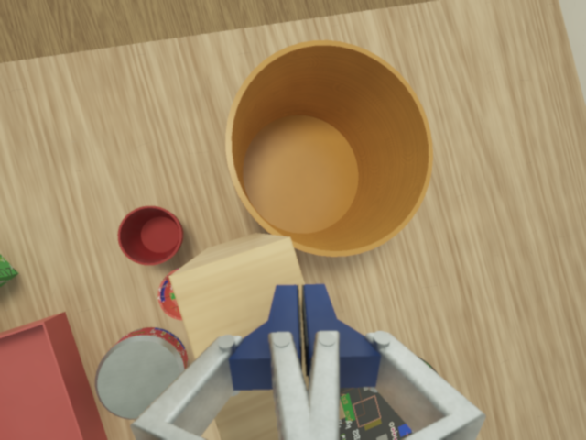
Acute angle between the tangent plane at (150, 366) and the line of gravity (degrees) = 90°
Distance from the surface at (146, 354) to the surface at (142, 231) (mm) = 128 mm
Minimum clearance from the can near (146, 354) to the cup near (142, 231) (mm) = 75 mm
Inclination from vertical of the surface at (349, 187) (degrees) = 90°
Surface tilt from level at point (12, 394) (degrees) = 0°
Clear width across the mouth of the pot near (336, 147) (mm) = 176 mm
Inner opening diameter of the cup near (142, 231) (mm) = 55 mm
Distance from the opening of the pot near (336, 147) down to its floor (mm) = 124 mm
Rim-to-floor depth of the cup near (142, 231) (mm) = 43 mm
